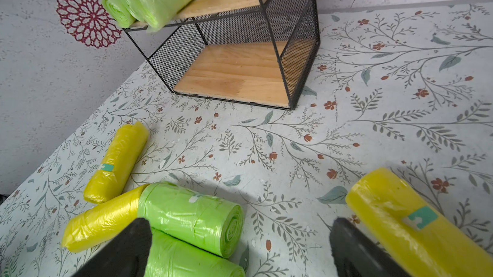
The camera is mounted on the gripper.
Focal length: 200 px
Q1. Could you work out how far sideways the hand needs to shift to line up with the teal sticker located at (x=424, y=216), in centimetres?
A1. right by 14.1

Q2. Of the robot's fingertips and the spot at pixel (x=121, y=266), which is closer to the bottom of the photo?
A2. The spot at pixel (x=121, y=266).

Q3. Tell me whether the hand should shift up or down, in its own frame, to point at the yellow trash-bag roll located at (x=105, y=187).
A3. down

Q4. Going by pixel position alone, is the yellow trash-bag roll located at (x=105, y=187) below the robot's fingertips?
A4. No.

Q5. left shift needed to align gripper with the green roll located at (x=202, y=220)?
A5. Yes.

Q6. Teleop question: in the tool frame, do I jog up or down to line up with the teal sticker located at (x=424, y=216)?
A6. down

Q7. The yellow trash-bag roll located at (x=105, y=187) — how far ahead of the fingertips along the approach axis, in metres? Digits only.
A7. 0.178

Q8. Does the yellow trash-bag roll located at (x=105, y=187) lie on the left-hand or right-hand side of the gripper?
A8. left

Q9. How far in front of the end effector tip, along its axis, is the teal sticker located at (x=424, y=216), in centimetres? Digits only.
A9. 4.7

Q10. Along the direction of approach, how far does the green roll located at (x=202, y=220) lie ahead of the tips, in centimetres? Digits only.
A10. 8.6

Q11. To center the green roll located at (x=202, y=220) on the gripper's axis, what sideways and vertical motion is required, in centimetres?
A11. left by 4.1, down by 10.5

